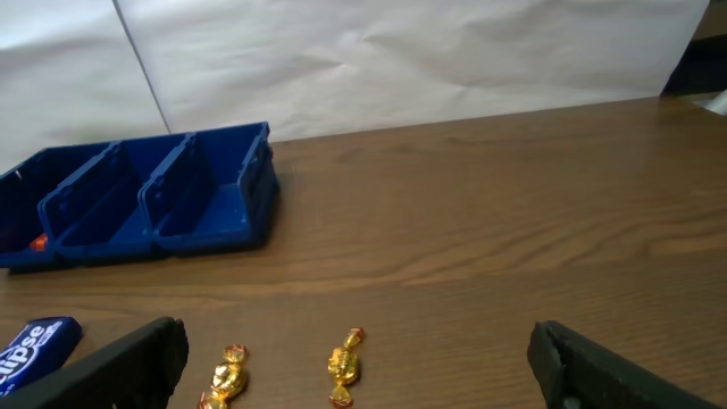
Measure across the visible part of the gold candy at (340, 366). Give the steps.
True span ≈ 2.1 cm
Endpoints: (329, 365), (359, 369)
Span in pixels = √((359 − 329)² + (369 − 365)²) = 30 px
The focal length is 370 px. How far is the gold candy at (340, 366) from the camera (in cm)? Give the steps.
Distance from the camera = focal length × true span ÷ span in pixels = 370 × 2.1 ÷ 30 = 25.9 cm
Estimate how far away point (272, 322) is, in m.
0.31
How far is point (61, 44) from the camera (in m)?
0.51
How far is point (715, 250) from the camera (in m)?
0.32
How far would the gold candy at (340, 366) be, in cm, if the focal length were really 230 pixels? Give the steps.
Distance from the camera = focal length × true span ÷ span in pixels = 230 × 2.1 ÷ 30 = 16.1 cm
